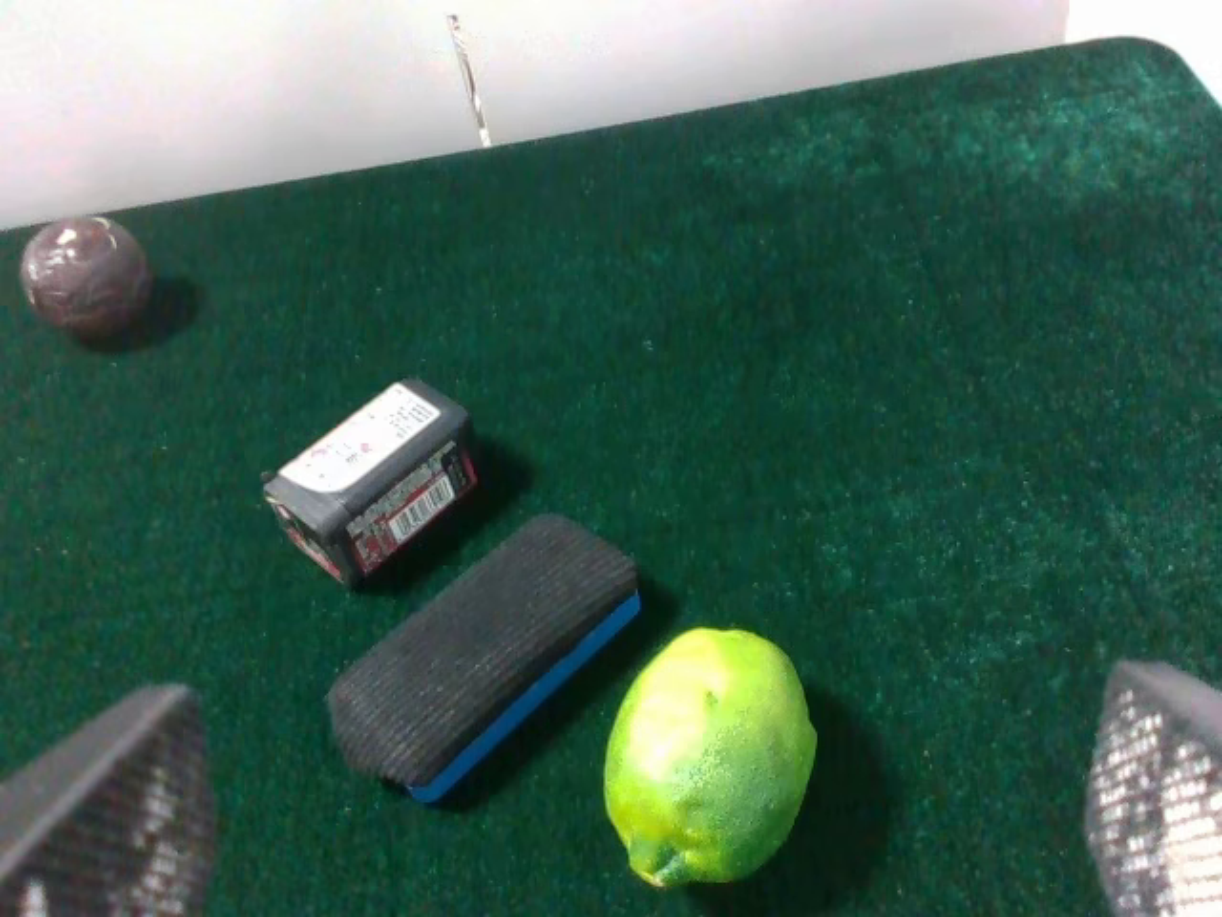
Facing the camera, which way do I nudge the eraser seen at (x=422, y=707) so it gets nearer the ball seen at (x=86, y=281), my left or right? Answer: right
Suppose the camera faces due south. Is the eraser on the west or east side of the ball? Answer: west
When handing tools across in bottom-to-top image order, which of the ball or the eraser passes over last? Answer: the ball
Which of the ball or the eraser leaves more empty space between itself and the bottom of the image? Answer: the ball
